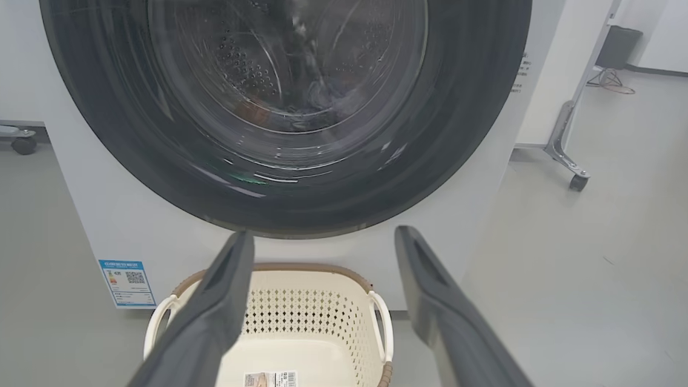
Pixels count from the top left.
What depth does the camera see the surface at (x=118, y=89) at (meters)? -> about 0.362 m
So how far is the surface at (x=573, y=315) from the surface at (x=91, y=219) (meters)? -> about 0.807 m
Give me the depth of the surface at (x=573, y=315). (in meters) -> about 0.699 m
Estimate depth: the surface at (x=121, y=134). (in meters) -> about 0.384 m
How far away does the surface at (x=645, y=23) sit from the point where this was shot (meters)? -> about 2.585 m
